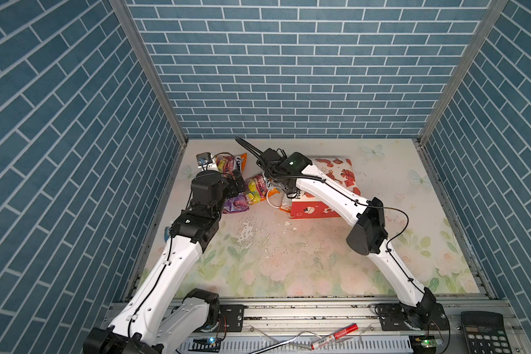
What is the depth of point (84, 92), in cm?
68.2
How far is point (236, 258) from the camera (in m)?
0.878
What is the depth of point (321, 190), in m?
0.614
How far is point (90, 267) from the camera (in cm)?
69.7
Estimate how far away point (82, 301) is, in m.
0.674
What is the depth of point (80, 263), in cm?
66.6
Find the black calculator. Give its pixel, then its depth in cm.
(485, 340), 69.8 cm
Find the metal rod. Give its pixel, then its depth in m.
(289, 341), 0.705 m
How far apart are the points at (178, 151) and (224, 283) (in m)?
0.727
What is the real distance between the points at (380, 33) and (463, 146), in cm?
54.6
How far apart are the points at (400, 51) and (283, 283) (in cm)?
92.9
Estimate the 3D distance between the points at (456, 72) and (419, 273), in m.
0.774
